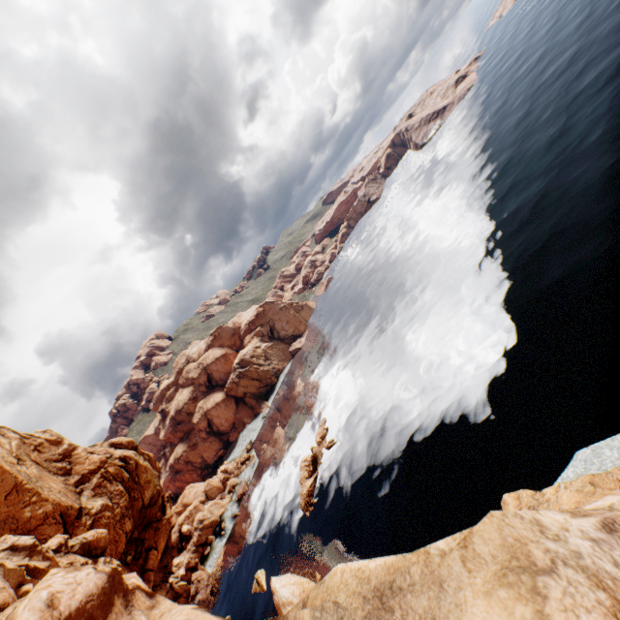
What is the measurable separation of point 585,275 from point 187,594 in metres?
92.0

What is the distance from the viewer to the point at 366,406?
2087 inches

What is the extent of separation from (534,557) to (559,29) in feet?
399

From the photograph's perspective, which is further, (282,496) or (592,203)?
(282,496)

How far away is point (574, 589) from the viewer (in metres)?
3.25

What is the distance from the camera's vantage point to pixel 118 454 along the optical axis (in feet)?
150

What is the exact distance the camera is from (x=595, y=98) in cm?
4903

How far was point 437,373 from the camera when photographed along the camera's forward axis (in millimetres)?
42875

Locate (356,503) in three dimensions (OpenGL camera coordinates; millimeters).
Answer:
(6285, -25853, -41469)

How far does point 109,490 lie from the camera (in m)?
40.9

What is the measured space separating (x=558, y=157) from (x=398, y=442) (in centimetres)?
4976

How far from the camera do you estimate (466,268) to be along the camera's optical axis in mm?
51656

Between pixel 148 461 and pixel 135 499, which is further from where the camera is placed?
pixel 148 461

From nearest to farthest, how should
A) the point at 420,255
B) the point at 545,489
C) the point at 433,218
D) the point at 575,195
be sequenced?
the point at 545,489 < the point at 575,195 < the point at 420,255 < the point at 433,218

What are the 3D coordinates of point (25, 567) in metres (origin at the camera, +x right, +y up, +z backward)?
(-17.51, -15.84, -19.09)

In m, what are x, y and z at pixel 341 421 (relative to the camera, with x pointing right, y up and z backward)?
(5.79, -20.57, -57.00)

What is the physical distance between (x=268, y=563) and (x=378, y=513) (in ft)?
85.1

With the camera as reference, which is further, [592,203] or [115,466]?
[115,466]

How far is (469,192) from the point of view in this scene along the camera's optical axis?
67688 millimetres

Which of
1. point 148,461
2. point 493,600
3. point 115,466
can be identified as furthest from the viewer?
point 148,461

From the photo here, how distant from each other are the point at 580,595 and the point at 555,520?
994 millimetres

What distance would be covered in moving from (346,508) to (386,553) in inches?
392

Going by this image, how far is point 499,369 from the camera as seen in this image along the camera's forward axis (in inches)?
1366
